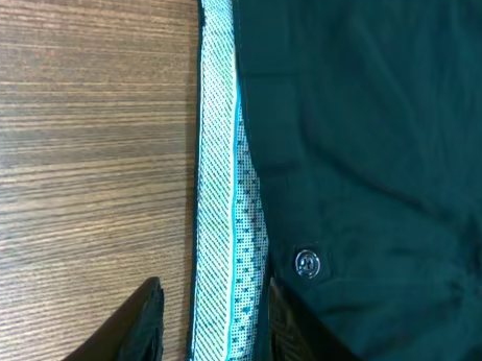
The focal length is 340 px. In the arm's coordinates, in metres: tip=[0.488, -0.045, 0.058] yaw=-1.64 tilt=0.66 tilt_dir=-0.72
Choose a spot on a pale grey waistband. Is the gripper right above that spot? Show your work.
Pale grey waistband: at (223, 184)
Going straight down, the gripper lands at: (153, 252)
Gap right in the picture ~ 0.034 m
Gap up in the picture ~ 0.032 m
Picture right, in the arm's axes = (cos(yaw), sin(yaw)) = (cos(-1.64), sin(-1.64)) = (-0.069, -0.998)
Picture up, in the arm's axes = (-sin(yaw), cos(yaw)) = (0.998, -0.069)
Move = gap right * picture right + gap up * picture up = 0.034 * (-0.069, -0.998) + 0.032 * (0.998, -0.069) = (0.030, -0.036) m
Goal = tip + move = (0.488, -0.045) + (0.030, -0.036) = (0.518, -0.081) m
Length of the move = sqrt(0.030**2 + (-0.036)**2) = 0.047 m
Lined up (within 0.02 m)? 0.047 >= 0.02, so no
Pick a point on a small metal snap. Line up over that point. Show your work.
Small metal snap: at (308, 262)
Going straight down, the gripper lands at: (153, 252)
Gap right in the picture ~ 0.084 m
Gap up in the picture ~ -0.009 m
Picture right, in the arm's axes = (cos(yaw), sin(yaw)) = (cos(-1.64), sin(-1.64)) = (-0.069, -0.998)
Picture up, in the arm's axes = (-sin(yaw), cos(yaw)) = (0.998, -0.069)
Move = gap right * picture right + gap up * picture up = 0.084 * (-0.069, -0.998) + (-0.009) * (0.998, -0.069) = (-0.015, -0.083) m
Goal = tip + move = (0.488, -0.045) + (-0.015, -0.083) = (0.473, -0.128) m
Length of the move = sqrt((-0.015)**2 + (-0.083)**2) = 0.084 m
Lined up before moving (within 0.02 m)? 0.084 >= 0.02, so no
